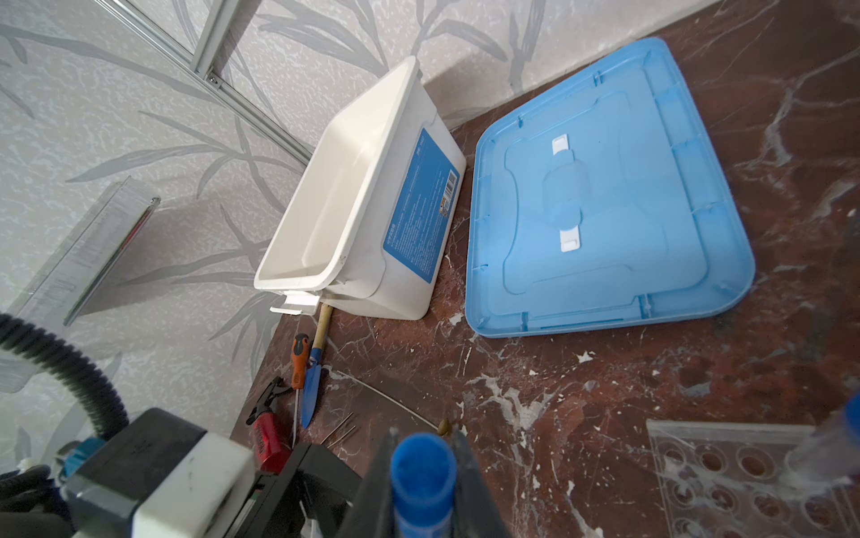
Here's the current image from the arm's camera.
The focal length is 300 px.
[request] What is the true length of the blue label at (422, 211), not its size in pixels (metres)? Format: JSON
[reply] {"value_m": 0.179}
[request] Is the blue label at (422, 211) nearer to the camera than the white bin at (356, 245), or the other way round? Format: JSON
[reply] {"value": "white bin"}
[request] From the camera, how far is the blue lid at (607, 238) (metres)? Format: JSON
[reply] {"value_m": 0.303}
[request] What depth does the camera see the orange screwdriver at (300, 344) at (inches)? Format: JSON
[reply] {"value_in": 23.2}
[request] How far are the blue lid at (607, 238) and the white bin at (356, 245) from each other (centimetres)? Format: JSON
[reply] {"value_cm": 25.7}
